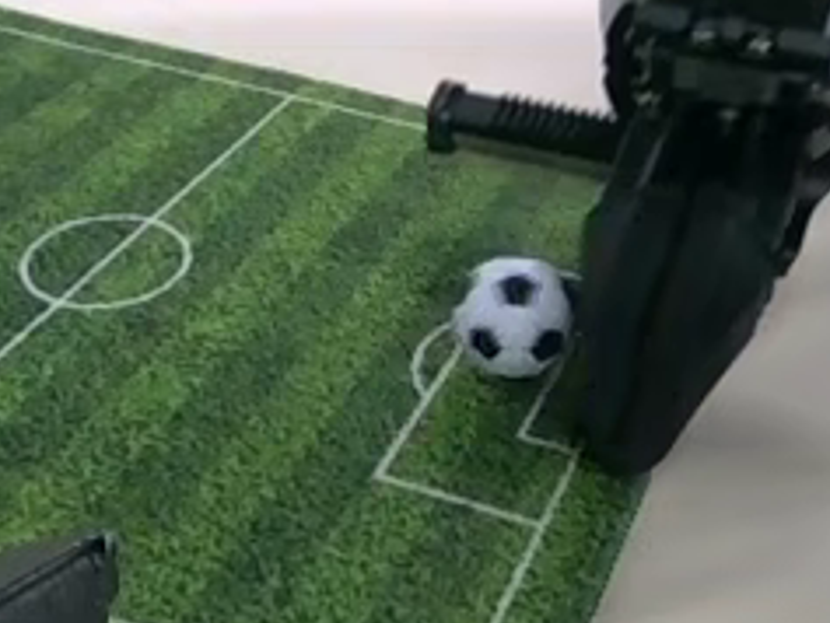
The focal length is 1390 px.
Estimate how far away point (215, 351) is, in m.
0.252
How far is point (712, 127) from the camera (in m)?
0.238
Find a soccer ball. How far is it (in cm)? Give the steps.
Position in the image: (520, 316)
Edges: (513, 260), (513, 376)
Span in pixels = 376 - 260 = 116 px
Actual span ≈ 2.2 cm
Distance = focal length × actual span / span in pixels = 1390 × 2.2 / 116 = 26.4 cm
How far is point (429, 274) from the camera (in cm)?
27.9
